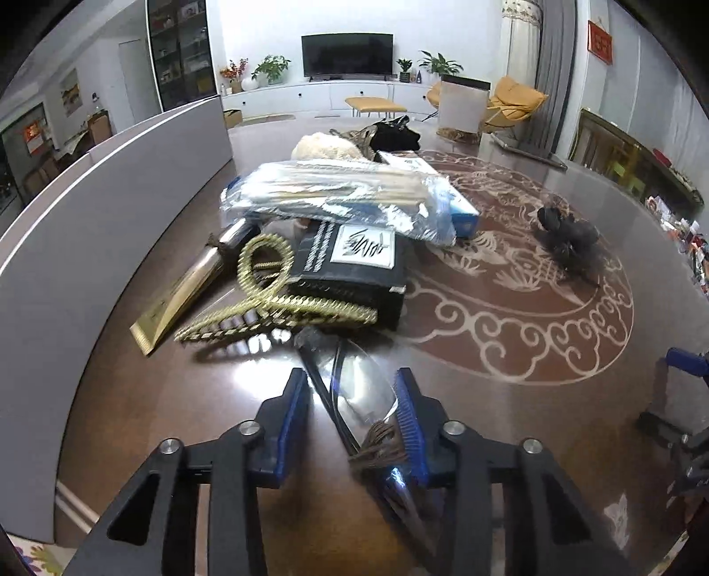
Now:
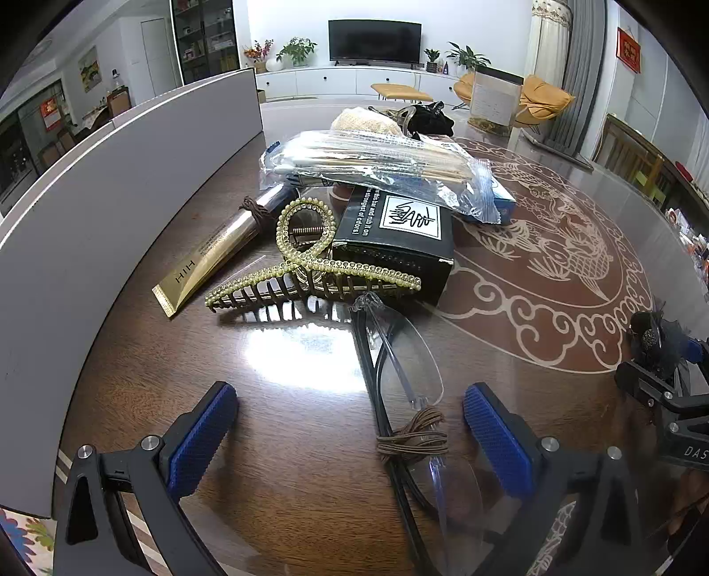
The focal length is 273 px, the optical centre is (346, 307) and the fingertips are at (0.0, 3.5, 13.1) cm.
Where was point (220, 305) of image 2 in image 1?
[190, 341]
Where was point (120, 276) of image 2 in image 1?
[100, 317]
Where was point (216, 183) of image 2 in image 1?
[186, 218]
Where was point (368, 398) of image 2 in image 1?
[332, 423]
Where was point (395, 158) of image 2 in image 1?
[348, 186]
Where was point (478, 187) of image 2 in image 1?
[434, 206]
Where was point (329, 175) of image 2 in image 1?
[284, 209]
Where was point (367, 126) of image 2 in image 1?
[324, 153]
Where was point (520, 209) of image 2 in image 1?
[486, 220]
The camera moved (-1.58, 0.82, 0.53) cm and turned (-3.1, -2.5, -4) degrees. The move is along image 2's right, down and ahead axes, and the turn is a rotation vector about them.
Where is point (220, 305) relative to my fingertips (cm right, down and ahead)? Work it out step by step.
Same point in image 1: (190, 341)
Lens distortion: too large to triangulate
Estimated depth: about 13.7 cm
Right of the camera: about -6.9 cm
Down from the camera: about -0.1 cm
From the fingertips = (right, down, depth) - fingertips = (-6.9, -0.1, 13.7) - (0.0, 3.5, 13.1) = (-6.9, -3.6, 0.6) cm
Between the fingers? no
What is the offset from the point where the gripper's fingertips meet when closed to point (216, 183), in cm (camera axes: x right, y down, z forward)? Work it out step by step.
Same point in image 1: (186, 218)
Lens distortion: too large to triangulate
Estimated depth: about 23.0 cm
Right of the camera: about -13.1 cm
Down from the camera: about -12.4 cm
From the fingertips = (right, down, depth) - fingertips = (-13.1, -12.4, 23.0) - (0.0, 3.5, 13.1) = (-13.1, -15.9, 9.9) cm
Between the fingers? no
